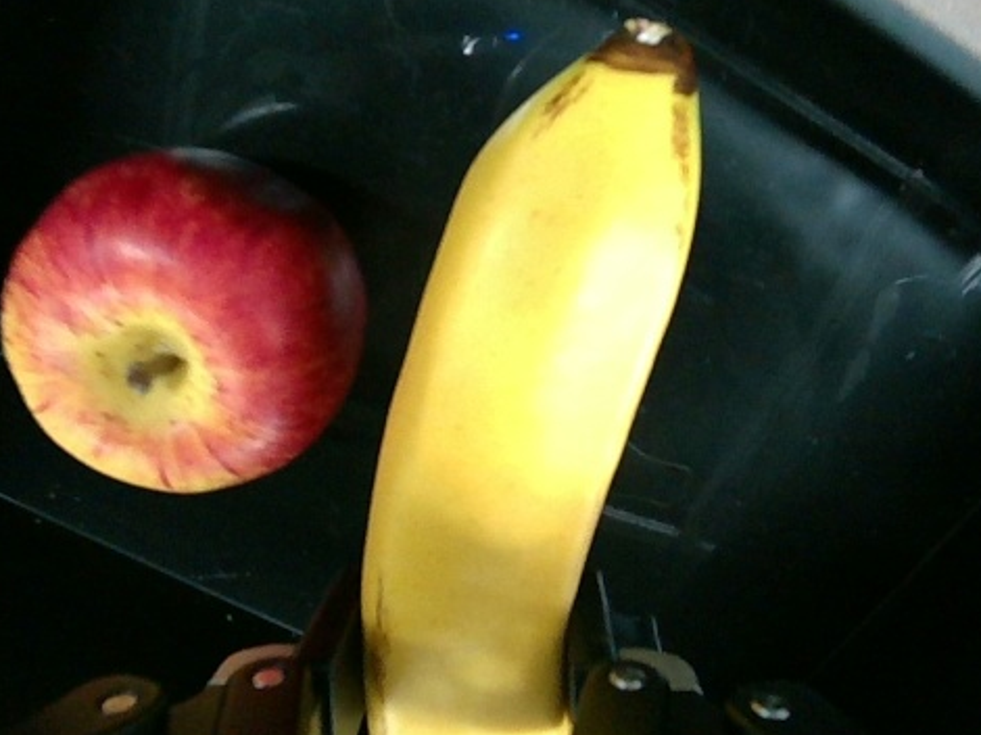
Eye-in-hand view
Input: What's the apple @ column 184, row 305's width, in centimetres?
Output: Roughly 7.1 cm.
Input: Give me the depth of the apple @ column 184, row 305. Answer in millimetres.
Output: It's about 153 mm away.
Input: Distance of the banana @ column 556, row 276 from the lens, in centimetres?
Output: The banana @ column 556, row 276 sits about 11.5 cm away.
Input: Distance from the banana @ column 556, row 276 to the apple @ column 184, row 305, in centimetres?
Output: They're about 7.8 cm apart.
